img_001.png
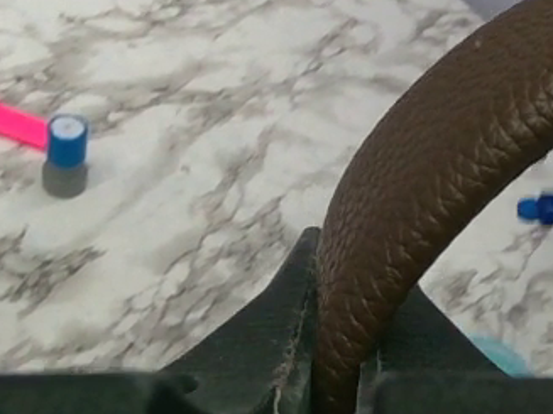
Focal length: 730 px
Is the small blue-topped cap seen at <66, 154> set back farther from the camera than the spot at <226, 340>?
Yes.
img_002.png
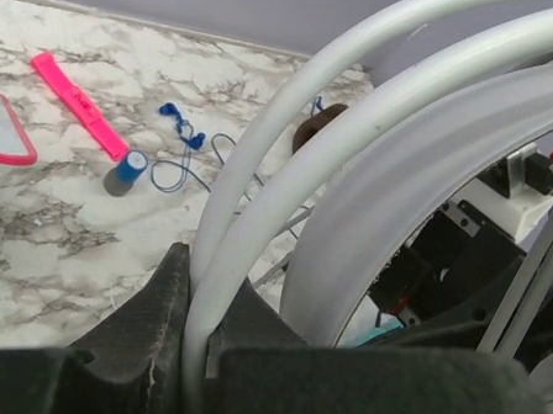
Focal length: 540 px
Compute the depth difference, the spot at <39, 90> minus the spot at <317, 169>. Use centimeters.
52.0 centimeters.
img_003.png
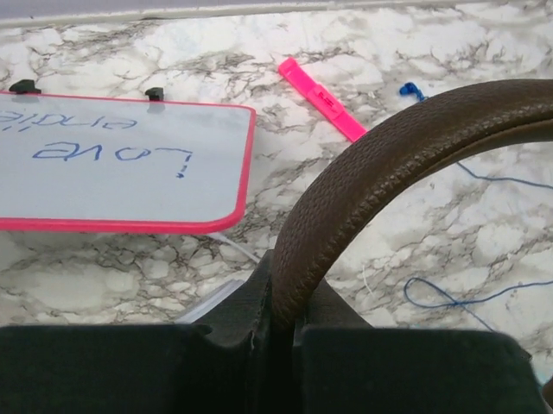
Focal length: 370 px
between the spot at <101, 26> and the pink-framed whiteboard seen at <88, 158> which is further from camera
The spot at <101, 26>.
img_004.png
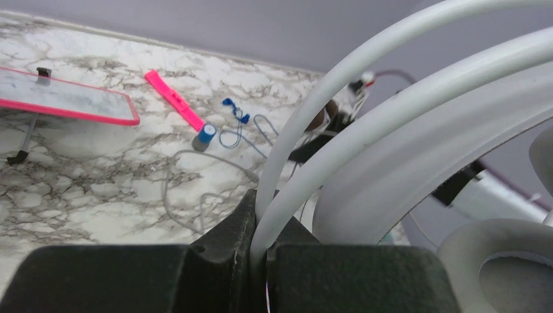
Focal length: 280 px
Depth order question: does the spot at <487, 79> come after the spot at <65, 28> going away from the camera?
No.
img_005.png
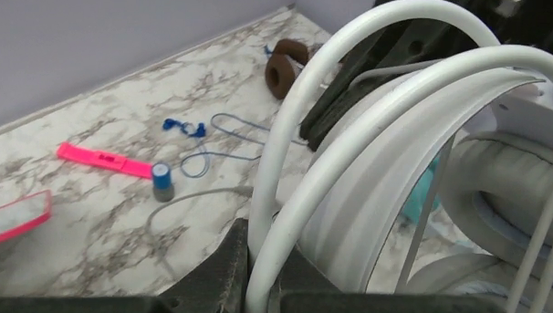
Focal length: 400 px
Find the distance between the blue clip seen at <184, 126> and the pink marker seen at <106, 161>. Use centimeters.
14.3 centimeters.
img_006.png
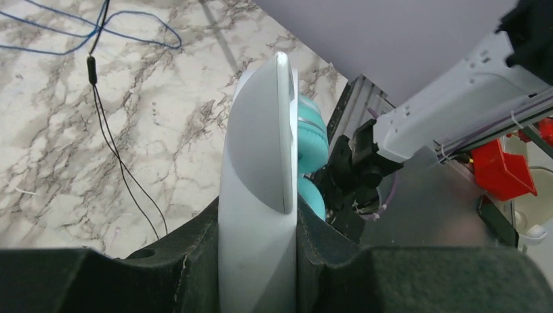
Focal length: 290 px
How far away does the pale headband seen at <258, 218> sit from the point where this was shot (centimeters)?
10.3 centimeters.
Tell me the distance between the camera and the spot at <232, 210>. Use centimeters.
10.5 centimeters.
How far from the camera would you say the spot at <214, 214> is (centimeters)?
10.7 centimeters.
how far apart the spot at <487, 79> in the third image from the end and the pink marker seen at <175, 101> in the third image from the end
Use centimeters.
59.5 centimeters.
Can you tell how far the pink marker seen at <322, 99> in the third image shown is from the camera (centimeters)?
49.4 centimeters.
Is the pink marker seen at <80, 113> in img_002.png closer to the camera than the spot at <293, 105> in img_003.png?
No.
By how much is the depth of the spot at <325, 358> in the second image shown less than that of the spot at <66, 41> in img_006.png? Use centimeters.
39.7 centimeters.
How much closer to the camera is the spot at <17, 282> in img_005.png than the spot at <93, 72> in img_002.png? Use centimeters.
16.2 centimeters.
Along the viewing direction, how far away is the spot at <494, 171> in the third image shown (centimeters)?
48.5 centimeters.
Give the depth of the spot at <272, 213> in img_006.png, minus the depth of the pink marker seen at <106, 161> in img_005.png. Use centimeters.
-52.6 centimeters.
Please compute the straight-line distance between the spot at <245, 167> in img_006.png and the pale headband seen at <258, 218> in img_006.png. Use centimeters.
1.9 centimeters.
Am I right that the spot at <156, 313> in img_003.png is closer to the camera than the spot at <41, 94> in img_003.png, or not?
Yes.
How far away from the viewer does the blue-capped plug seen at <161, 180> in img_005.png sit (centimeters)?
57.2 centimeters.
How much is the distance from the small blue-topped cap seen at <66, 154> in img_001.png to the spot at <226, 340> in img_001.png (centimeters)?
48.7 centimeters.
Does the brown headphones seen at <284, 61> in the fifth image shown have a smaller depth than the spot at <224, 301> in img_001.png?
No.
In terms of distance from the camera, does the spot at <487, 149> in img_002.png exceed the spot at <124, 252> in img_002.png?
No.
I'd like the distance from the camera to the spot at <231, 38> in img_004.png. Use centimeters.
70.7 centimeters.
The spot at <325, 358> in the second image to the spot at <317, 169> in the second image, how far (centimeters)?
5.9 centimeters.
